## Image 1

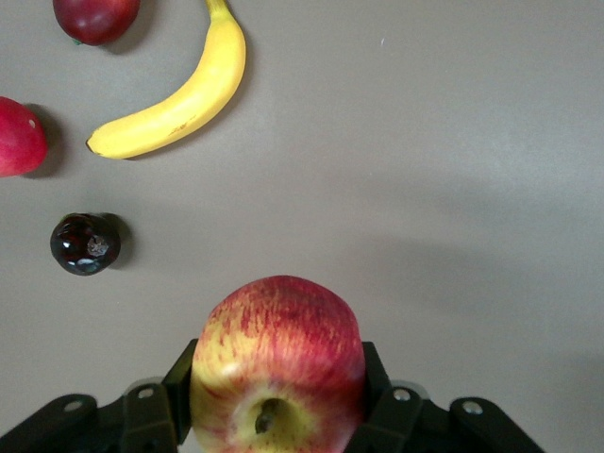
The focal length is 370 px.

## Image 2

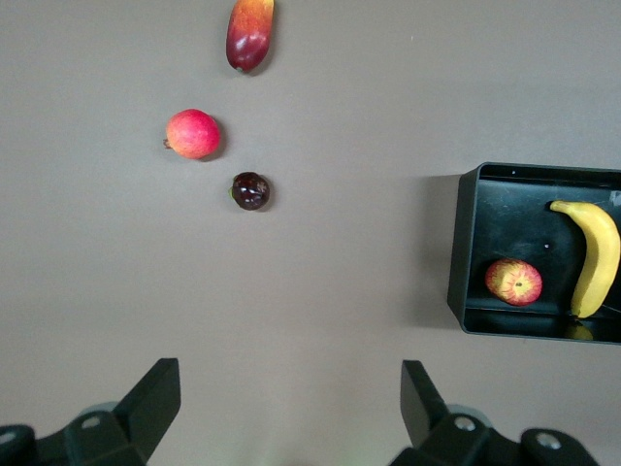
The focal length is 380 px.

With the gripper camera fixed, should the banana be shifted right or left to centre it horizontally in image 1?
right

